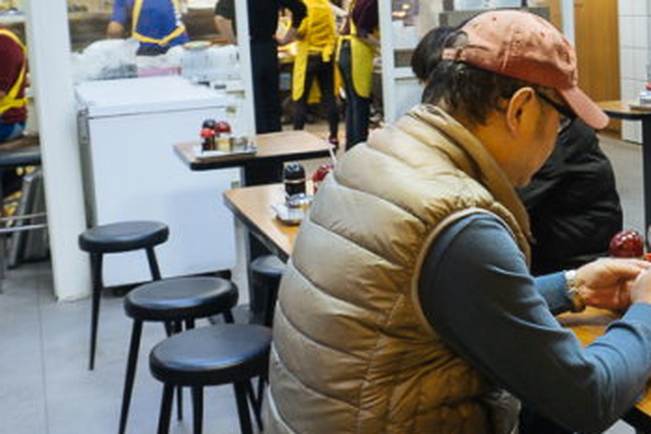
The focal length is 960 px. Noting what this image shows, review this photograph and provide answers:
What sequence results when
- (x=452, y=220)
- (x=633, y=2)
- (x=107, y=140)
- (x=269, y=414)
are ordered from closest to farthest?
(x=452, y=220) < (x=269, y=414) < (x=107, y=140) < (x=633, y=2)

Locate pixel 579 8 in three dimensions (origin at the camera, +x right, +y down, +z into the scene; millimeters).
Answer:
(2419, -1989, 8804)

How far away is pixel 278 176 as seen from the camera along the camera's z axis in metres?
4.40

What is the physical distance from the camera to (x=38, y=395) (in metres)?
4.05

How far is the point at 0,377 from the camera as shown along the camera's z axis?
4.28 m

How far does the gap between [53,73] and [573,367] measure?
4298 millimetres

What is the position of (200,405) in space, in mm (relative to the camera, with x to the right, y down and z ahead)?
(-355, 547, 3002)

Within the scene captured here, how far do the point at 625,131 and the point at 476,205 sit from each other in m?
7.87

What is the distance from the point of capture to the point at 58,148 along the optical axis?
5286 mm

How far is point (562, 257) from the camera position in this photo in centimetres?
278

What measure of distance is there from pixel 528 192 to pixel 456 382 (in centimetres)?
139

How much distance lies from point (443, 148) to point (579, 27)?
26.4 feet

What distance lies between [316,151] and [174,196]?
1.23m

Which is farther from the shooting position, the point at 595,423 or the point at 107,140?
the point at 107,140

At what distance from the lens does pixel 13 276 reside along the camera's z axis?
580cm

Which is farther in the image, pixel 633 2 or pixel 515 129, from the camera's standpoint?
pixel 633 2

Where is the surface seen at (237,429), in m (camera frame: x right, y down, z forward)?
(-0.29, 0.73, 3.55)

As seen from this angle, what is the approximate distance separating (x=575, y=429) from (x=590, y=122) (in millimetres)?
485

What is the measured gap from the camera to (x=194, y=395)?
3007mm

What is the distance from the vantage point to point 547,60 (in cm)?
148

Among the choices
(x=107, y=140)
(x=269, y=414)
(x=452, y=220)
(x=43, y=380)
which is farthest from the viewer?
(x=107, y=140)

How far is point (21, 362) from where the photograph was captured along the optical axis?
4433 mm

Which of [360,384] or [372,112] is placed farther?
[372,112]
